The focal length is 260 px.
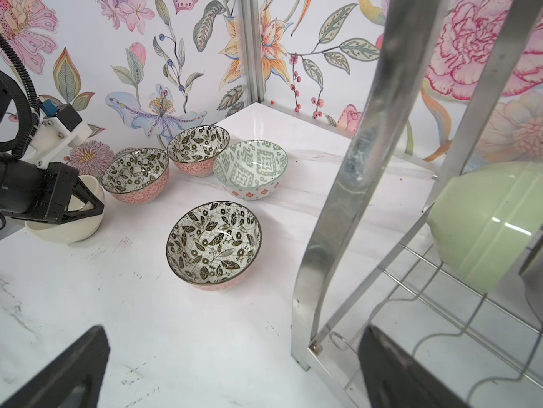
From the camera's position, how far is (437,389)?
0.07 m

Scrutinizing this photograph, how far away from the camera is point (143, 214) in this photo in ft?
1.36

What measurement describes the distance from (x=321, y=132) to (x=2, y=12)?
1.869 ft

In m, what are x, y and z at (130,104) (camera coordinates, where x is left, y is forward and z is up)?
(0.304, 0.503, 0.200)

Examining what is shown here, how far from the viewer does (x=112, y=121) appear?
492mm

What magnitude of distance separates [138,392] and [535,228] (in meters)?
0.36

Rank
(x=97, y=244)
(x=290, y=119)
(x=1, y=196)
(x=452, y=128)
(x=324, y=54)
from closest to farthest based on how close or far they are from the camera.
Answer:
(x=1, y=196)
(x=97, y=244)
(x=452, y=128)
(x=324, y=54)
(x=290, y=119)

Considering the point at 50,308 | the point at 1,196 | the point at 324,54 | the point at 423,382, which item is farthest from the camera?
the point at 324,54

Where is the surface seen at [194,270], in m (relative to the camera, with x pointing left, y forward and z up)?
(0.101, 0.323, -0.079)

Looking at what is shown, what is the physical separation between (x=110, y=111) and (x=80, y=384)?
545 mm

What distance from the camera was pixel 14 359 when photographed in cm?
26.6

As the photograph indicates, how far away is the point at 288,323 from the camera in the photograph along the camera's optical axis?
29.7 centimetres

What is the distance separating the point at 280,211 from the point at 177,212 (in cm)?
17.1

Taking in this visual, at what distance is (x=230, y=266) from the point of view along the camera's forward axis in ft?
1.09

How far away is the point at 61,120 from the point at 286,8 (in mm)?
485

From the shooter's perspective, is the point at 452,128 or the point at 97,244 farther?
the point at 452,128

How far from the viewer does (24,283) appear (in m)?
0.33

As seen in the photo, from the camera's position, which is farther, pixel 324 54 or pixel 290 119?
pixel 290 119

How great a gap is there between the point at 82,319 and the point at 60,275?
0.09 metres

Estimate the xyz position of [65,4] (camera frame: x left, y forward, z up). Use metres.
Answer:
(0.337, 0.359, 0.307)

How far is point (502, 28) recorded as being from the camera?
247 mm

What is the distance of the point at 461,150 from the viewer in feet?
1.06
